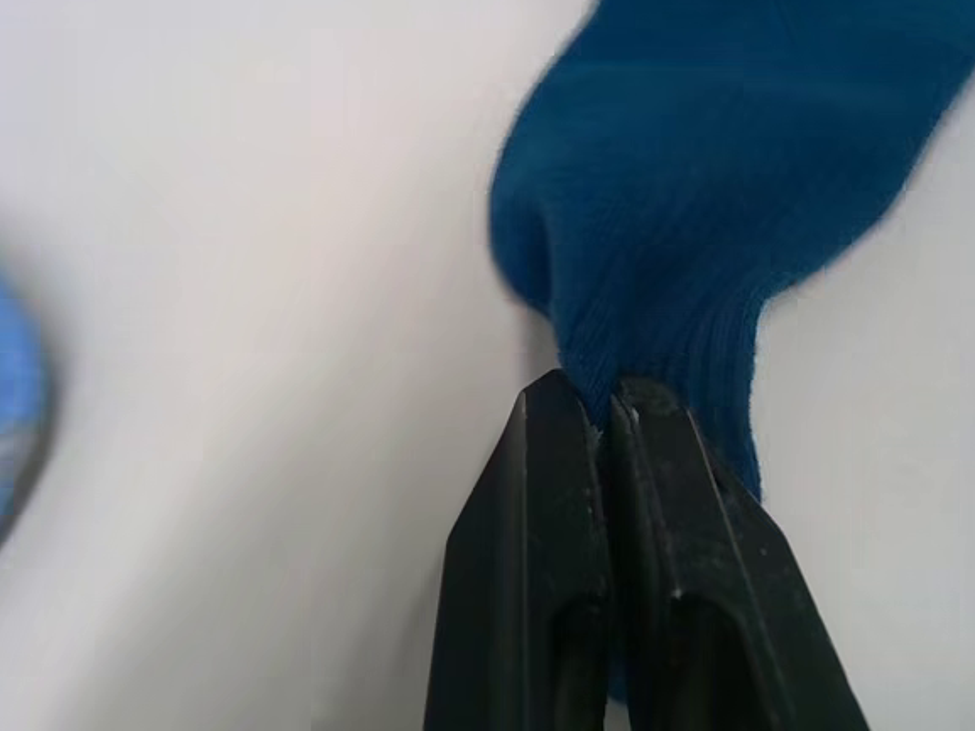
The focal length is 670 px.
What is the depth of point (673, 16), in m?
0.151
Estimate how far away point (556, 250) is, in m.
0.103
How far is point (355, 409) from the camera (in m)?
0.110
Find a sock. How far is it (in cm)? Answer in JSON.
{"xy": [742, 105], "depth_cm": 12.9}
